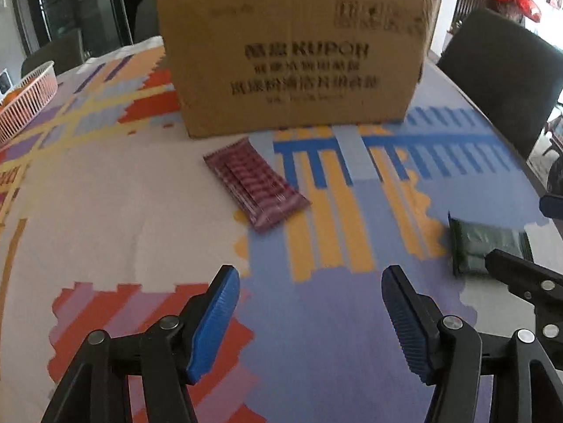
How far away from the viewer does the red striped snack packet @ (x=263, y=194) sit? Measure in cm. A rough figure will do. Roughly 20 centimetres.
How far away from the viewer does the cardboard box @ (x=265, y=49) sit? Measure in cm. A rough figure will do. Roughly 19 centimetres.
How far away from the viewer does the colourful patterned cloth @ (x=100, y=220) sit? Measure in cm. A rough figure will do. Roughly 19 centimetres.
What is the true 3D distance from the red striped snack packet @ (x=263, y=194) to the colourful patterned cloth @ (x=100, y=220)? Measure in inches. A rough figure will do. Roughly 6 inches in a straight line.
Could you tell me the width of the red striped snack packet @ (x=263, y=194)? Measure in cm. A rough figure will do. 4 centimetres
